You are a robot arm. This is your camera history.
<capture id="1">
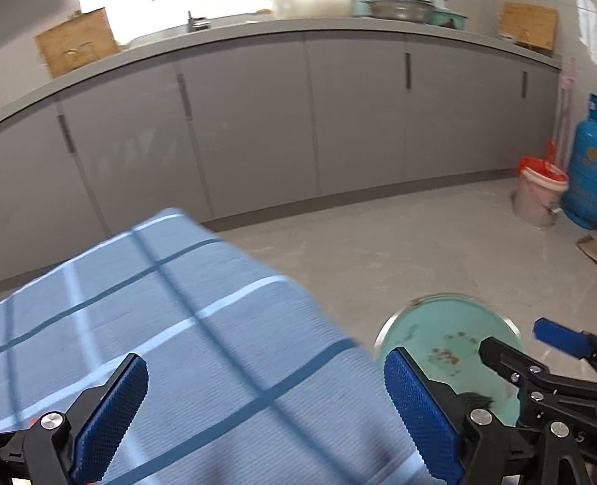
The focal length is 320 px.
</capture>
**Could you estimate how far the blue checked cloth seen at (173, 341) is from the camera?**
25.2 cm

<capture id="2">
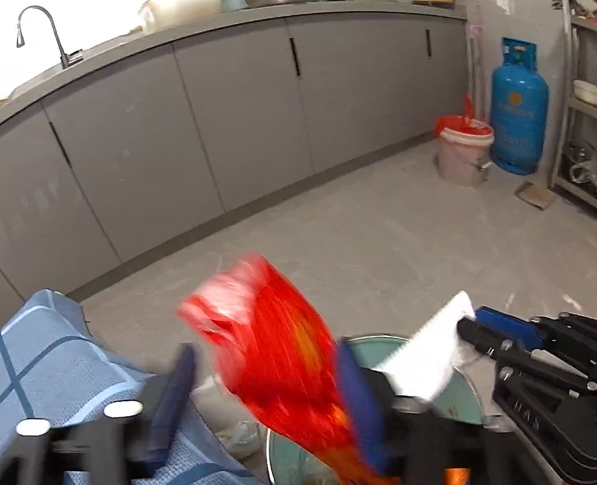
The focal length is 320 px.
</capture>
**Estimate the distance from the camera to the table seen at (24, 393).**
19.5 cm

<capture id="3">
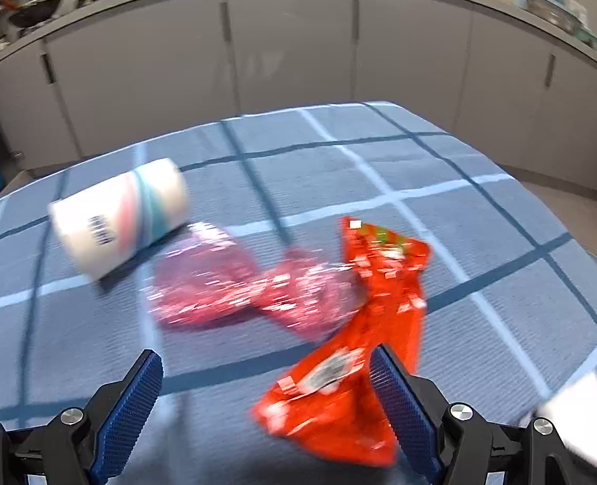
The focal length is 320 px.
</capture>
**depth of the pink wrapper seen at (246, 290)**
17.7 cm

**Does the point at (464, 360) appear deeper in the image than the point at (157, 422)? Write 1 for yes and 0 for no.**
1

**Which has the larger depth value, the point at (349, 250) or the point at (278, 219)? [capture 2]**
the point at (278, 219)

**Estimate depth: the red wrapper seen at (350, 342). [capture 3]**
15.8 cm

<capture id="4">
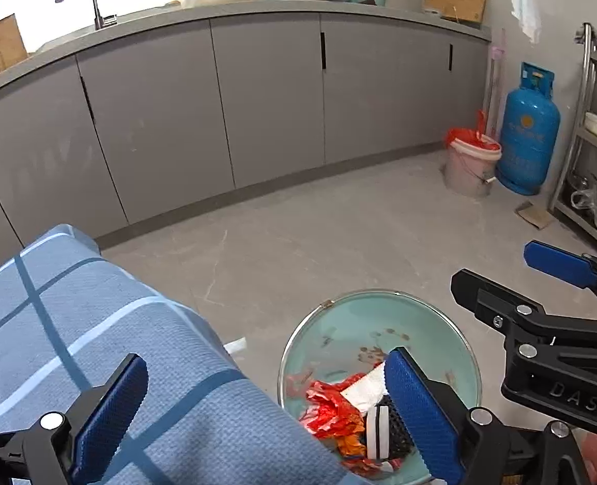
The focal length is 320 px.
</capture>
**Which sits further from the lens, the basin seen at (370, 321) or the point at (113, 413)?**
the basin seen at (370, 321)

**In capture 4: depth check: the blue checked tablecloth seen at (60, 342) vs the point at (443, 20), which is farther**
the point at (443, 20)

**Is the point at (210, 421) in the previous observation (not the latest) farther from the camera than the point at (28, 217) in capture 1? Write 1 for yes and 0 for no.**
0

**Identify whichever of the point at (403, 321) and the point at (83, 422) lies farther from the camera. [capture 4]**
the point at (403, 321)

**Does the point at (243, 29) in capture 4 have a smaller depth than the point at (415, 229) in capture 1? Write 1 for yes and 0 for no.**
1

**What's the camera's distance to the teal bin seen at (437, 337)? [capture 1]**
43.4 cm

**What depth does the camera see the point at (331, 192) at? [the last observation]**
132.0 cm

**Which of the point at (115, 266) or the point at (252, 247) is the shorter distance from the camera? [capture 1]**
the point at (115, 266)

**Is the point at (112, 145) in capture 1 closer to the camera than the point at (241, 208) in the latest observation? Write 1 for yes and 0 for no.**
1

